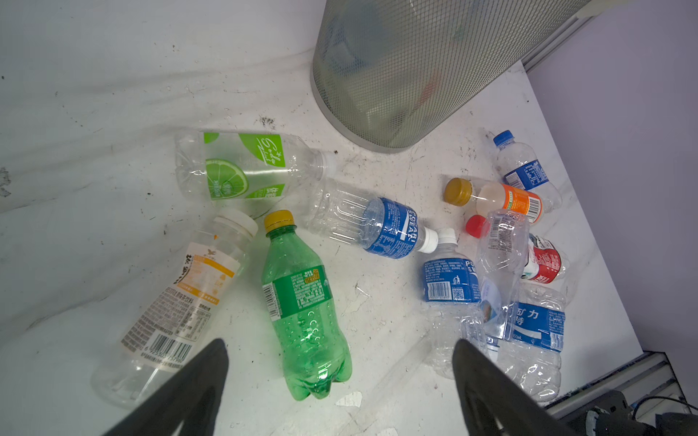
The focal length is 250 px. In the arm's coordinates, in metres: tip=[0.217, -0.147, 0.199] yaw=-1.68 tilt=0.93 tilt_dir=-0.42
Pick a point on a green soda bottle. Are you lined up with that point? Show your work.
Green soda bottle: at (302, 313)
Where the gripper would land if lowered vertically: (279, 339)
Error right in the picture ≈ 0.014 m
Error up in the picture ≈ 0.020 m
Picture right, in the arm's axes = (cos(yaw), sin(yaw)) = (cos(-1.68), sin(-1.68)) = (-0.109, -0.994)
Picture up, in the arm's axes = (-sin(yaw), cos(yaw)) = (0.994, -0.109)
Move = error right * picture right + error up * picture up = 0.014 * (-0.109, -0.994) + 0.020 * (0.994, -0.109) = (0.018, -0.016) m
New position = tip + move = (0.217, -0.147) + (0.018, -0.016) = (0.235, -0.163) m
Distance to move = sqrt(0.018^2 + (-0.016)^2) = 0.024 m
Lined up (within 0.02 m)? 0.024 >= 0.02, so no
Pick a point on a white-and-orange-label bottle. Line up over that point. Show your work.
White-and-orange-label bottle: at (189, 294)
Where the gripper would land if lowered vertically: (279, 339)
Error right in the picture ≈ -0.073 m
Error up in the picture ≈ 0.031 m
Picture right, in the arm's axes = (cos(yaw), sin(yaw)) = (cos(-1.68), sin(-1.68)) = (-0.109, -0.994)
Picture up, in the arm's axes = (-sin(yaw), cos(yaw)) = (0.994, -0.109)
Move = error right * picture right + error up * picture up = -0.073 * (-0.109, -0.994) + 0.031 * (0.994, -0.109) = (0.039, 0.069) m
New position = tip + move = (0.217, -0.147) + (0.039, 0.069) = (0.256, -0.078) m
Distance to move = sqrt(0.039^2 + 0.069^2) = 0.079 m
Lined up before moving (within 0.02 m)? 0.079 >= 0.02, so no
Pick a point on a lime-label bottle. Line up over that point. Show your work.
Lime-label bottle: at (242, 166)
Where the gripper would land if lowered vertically: (279, 339)
Error right in the picture ≈ -0.052 m
Error up in the picture ≈ 0.140 m
Picture right, in the arm's axes = (cos(yaw), sin(yaw)) = (cos(-1.68), sin(-1.68)) = (-0.109, -0.994)
Picture up, in the arm's axes = (-sin(yaw), cos(yaw)) = (0.994, -0.109)
Move = error right * picture right + error up * picture up = -0.052 * (-0.109, -0.994) + 0.140 * (0.994, -0.109) = (0.145, 0.036) m
New position = tip + move = (0.217, -0.147) + (0.145, 0.036) = (0.362, -0.111) m
Distance to move = sqrt(0.145^2 + 0.036^2) = 0.149 m
Lined up before moving (within 0.02 m)? 0.149 >= 0.02, so no
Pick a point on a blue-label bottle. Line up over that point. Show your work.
Blue-label bottle: at (393, 230)
Where the gripper would land if lowered vertically: (279, 339)
Error right in the picture ≈ 0.111 m
Error up in the picture ≈ 0.101 m
Picture right, in the arm's axes = (cos(yaw), sin(yaw)) = (cos(-1.68), sin(-1.68)) = (-0.109, -0.994)
Picture up, in the arm's axes = (-sin(yaw), cos(yaw)) = (0.994, -0.109)
Move = error right * picture right + error up * picture up = 0.111 * (-0.109, -0.994) + 0.101 * (0.994, -0.109) = (0.088, -0.121) m
New position = tip + move = (0.217, -0.147) + (0.088, -0.121) = (0.305, -0.268) m
Distance to move = sqrt(0.088^2 + (-0.121)^2) = 0.150 m
Lined up before moving (within 0.02 m)? 0.150 >= 0.02, so no
